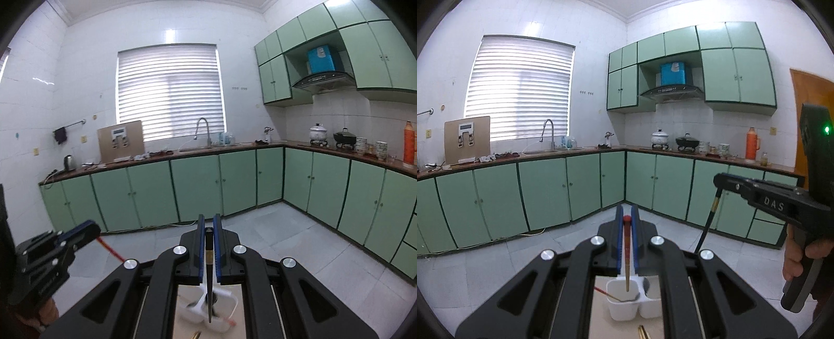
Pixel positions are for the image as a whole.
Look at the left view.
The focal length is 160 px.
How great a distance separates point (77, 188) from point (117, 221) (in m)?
0.596

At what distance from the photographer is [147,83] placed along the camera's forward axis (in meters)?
1.747

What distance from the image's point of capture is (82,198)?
52.83 inches

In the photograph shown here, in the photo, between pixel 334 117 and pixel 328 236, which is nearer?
pixel 328 236

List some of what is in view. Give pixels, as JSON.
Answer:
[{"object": "black chopstick", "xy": [209, 282]}]

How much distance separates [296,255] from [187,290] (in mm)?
1148

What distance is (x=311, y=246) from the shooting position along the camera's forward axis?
1.122 metres

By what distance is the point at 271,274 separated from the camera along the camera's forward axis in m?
0.065

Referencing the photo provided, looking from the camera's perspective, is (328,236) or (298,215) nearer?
(328,236)

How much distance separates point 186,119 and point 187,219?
1.266 meters

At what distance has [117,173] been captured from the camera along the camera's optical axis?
1405mm

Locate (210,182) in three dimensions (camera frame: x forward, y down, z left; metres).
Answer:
(1.654, 0.044, -0.014)

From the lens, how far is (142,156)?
5.066ft

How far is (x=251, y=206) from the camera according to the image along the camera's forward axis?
1893mm

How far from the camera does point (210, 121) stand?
208.4cm

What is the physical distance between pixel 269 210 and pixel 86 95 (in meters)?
2.905

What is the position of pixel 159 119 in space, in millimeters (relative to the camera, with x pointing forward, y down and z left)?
(1908, -762, 638)
